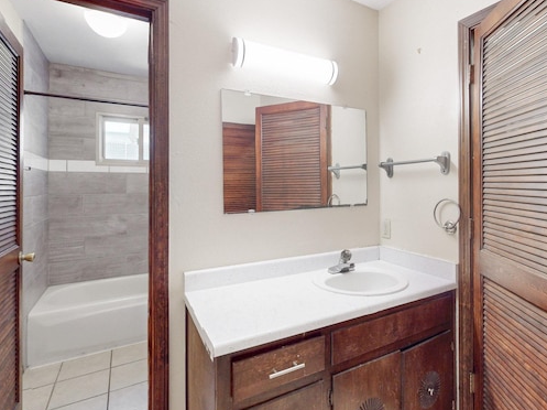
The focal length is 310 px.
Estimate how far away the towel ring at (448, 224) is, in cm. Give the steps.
Edges: (448, 197), (448, 234)
True size ~ 17.8 cm
Size in the image = 234 - 197 = 37 px
Distance from the camera = focal length * true size / size in the image = 310 * 17.8 / 37 = 149.1 cm
